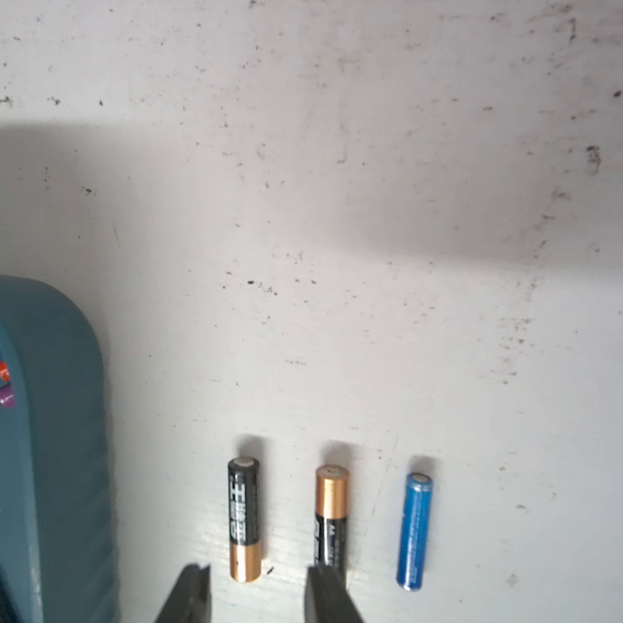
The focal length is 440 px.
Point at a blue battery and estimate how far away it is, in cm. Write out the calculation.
Pixel: (417, 506)
Endpoints: (407, 589), (420, 472)
Size in the image = √((420 - 407)² + (589 - 472)²) = 118 px
Actual size ≈ 4.5 cm
Distance from the camera = focal length · actual size / size in the image = 440 · 4.5 / 118 = 16.8 cm
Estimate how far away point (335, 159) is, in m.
0.173
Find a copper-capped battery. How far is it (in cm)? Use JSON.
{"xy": [330, 476], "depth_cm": 17.6}
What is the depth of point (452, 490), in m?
0.176
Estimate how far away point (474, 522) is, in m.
0.176
